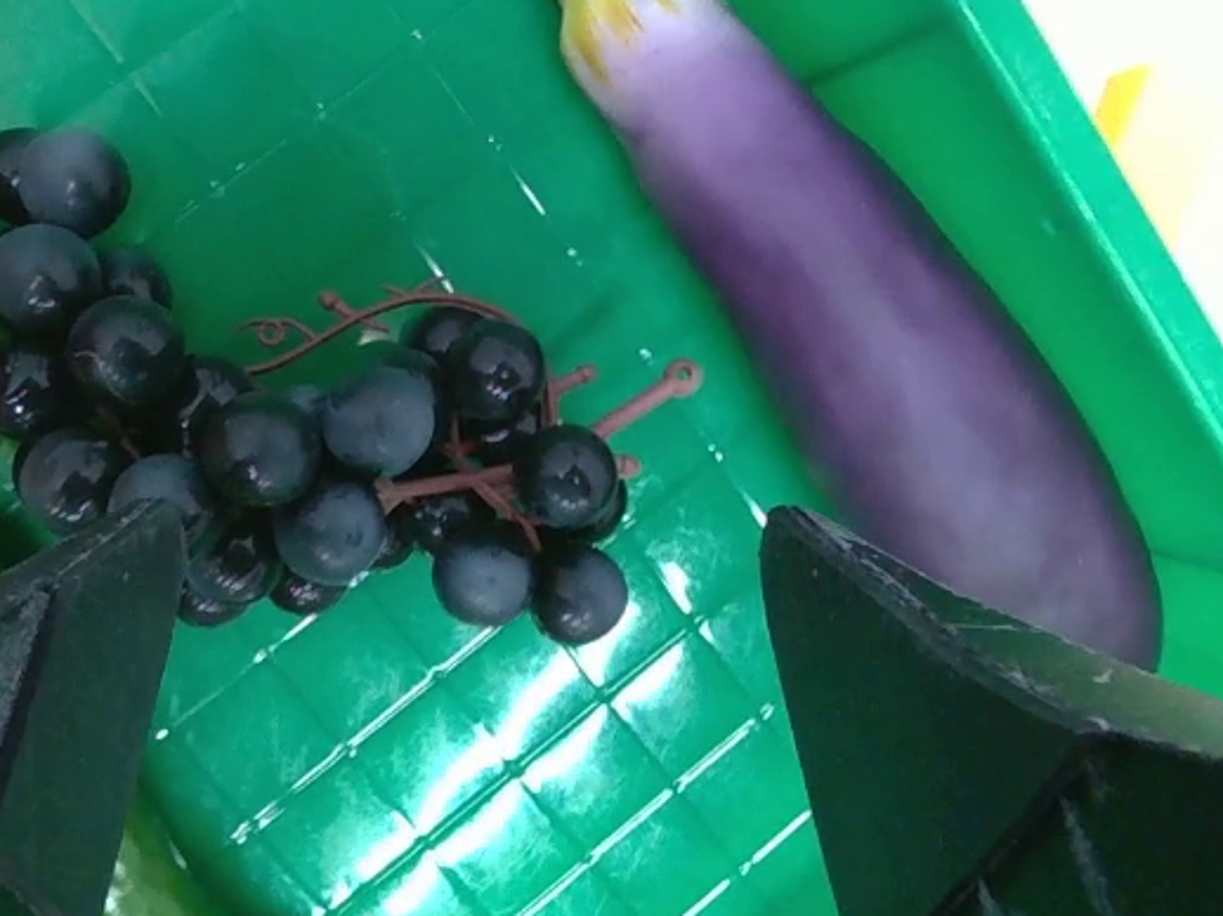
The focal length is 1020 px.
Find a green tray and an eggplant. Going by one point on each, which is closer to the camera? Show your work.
Green tray: at (449, 794), depth ≈ 22.3 cm
Eggplant: at (950, 452), depth ≈ 19.1 cm
Comparison: 19.1 < 22.3
Answer: eggplant
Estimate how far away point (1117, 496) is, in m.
0.198
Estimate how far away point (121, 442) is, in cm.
16.9
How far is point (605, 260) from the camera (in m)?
0.218
